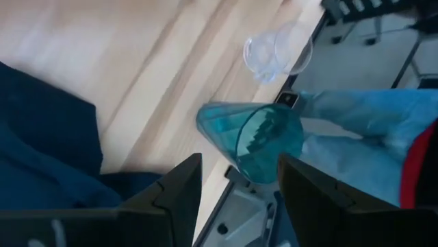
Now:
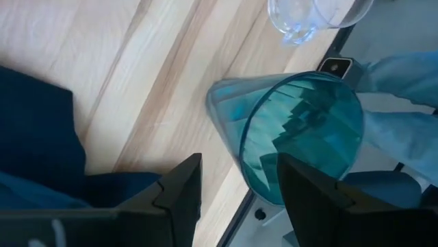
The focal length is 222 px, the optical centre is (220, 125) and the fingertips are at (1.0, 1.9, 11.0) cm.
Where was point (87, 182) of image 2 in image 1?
[102, 179]
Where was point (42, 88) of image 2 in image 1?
[74, 102]
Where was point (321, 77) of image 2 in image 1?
[278, 106]
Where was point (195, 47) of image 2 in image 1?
[191, 78]
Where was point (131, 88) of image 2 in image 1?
[141, 105]
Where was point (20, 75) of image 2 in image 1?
[59, 91]
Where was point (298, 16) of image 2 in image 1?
[263, 62]
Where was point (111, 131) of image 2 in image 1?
[122, 138]
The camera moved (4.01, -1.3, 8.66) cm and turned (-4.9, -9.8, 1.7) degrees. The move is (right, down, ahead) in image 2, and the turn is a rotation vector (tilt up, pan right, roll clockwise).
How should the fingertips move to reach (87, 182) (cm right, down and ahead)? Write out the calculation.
In image 1: (102, 179)
Lens distortion: small
Corrected for the turn = (102, 179) rotated by (4.9, 9.8, -1.7) degrees = (150, 159)
Disparity in x = 150 - 87 = 63 px
Pixels from centre = 150 - 220 = -70 px
Depth = (focal length * move right - pixels from centre * move ahead) / disparity = (222 * 4.01 - (-70) * 8.66) / 63 = (890.22 - (-606.2)) / 63 = 1496.42 / 63 = 23.8 cm
Right of the camera ≈ -14.5 cm
Down from the camera ≈ 6.1 cm
Offset = (right, down, depth) - fingertips = (-14.5, 6.1, 23.8) - (1.0, 1.9, 11.0) = (-15.5, 4.2, 12.8) cm
If I closed now, would that point be between the fingertips? no
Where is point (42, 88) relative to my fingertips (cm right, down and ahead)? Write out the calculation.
In image 1: (74, 102)
Lens distortion: small
Corrected for the turn = (74, 102) rotated by (4.9, 9.8, -1.7) degrees = (121, 89)
Disparity in x = 121 - 42 = 79 px
Pixels from centre = 121 - 220 = -99 px
Depth = (focal length * move right - pixels from centre * move ahead) / disparity = (222 * 4.01 - (-99) * 8.66) / 79 = (890.22 - (-857.34)) / 79 = 1747.56 / 79 = 22.1 cm
Right of the camera ≈ -17.9 cm
Down from the camera ≈ -3.7 cm
Offset = (right, down, depth) - fingertips = (-17.9, -3.7, 22.1) - (1.0, 1.9, 11.0) = (-18.9, -5.6, 11.1) cm
If I closed now, would that point be between the fingertips? no
